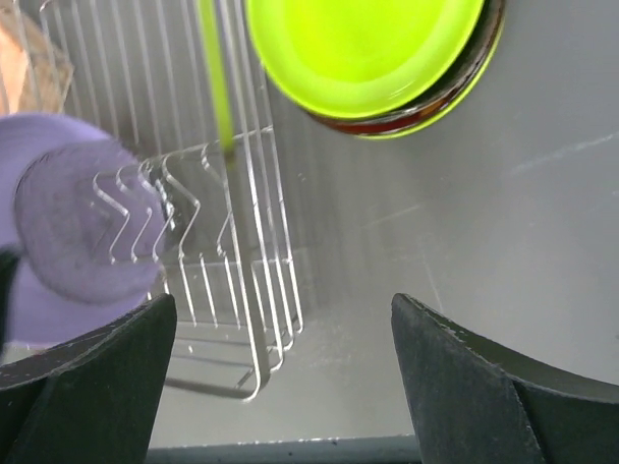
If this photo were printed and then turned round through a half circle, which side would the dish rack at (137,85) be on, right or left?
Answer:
Right
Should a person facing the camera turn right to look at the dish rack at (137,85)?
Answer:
Yes
